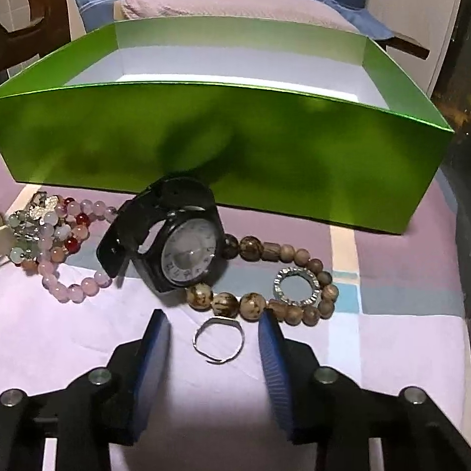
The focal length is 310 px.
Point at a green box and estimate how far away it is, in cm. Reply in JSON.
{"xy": [218, 152], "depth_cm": 14.4}
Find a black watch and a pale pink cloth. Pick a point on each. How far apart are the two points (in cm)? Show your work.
Black watch: pixel (176, 237), depth ≈ 11.6 cm
Pale pink cloth: pixel (59, 357), depth ≈ 11.7 cm
Gap in the image plane ≈ 7.6 cm
Depth gap = 11.7 − 11.6 = 0.1 cm
Distance = √(gap in the image plane² + depth gap²) = √(7.6² + 0.1²) = 7.6 cm
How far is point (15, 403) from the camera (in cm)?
6.0
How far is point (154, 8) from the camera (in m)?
0.329
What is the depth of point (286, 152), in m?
0.135
